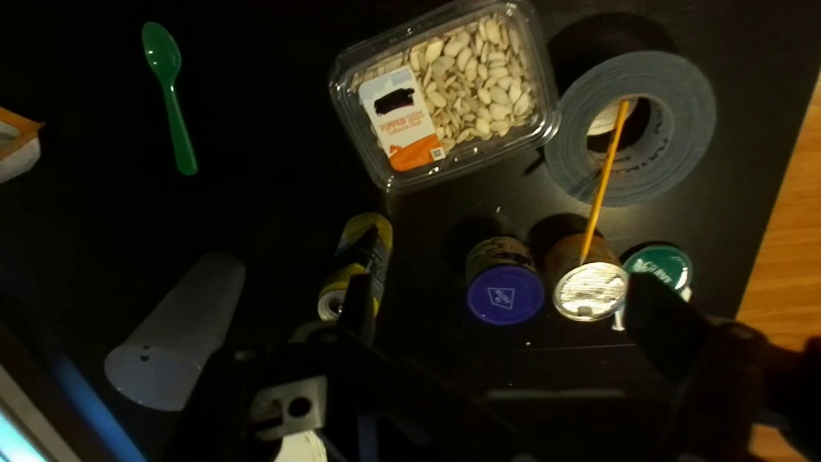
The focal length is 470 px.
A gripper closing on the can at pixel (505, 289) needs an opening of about 0.082 m.
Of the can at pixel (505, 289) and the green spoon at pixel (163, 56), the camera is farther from the can.
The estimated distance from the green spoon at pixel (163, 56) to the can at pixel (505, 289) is 0.422 m.
